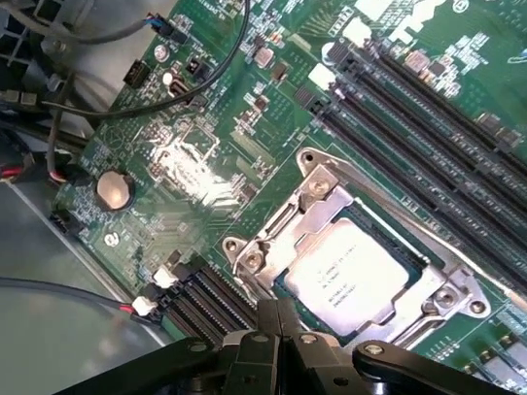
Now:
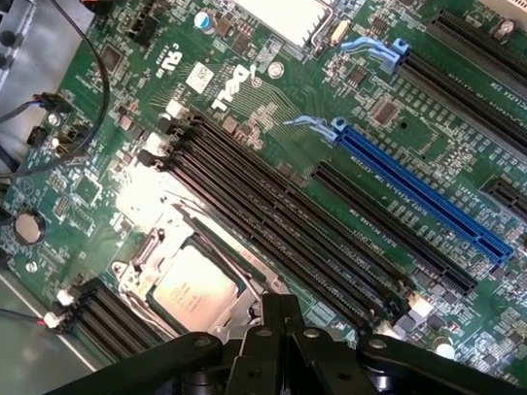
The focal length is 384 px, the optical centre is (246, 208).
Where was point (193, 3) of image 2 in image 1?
out of view
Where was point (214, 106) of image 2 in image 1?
[393, 37]
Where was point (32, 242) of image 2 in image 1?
[116, 208]
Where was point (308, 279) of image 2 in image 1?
[511, 267]
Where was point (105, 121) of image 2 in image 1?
[236, 55]
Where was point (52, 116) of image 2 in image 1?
[159, 48]
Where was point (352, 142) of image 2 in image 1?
out of view
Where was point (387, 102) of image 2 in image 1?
out of view
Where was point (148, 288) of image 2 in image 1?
[277, 272]
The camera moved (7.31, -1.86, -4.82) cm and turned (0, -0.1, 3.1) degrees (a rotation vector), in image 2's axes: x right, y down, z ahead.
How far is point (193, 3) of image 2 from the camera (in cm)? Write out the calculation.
In image 1: out of view, so can't triangulate
Estimated depth ~ 19.8 cm
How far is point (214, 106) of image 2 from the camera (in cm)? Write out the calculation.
In image 1: (393, 37)
Lens distortion: small
Corrected for the turn = (393, 37) rotated by (0, 0.1, -3.1) degrees = (384, 29)
Parallax in x = 384 - 214 = 170 px
Pixels from centre = 384 - 246 = 138 px
Depth = (focal length * move right - pixels from centre * move ahead) / parallax = (384 * 7.31 - 138 * (-4.82)) / 170 = (2807.04 - (-665.16)) / 170 = 3472.2 / 170 = 20.4 cm
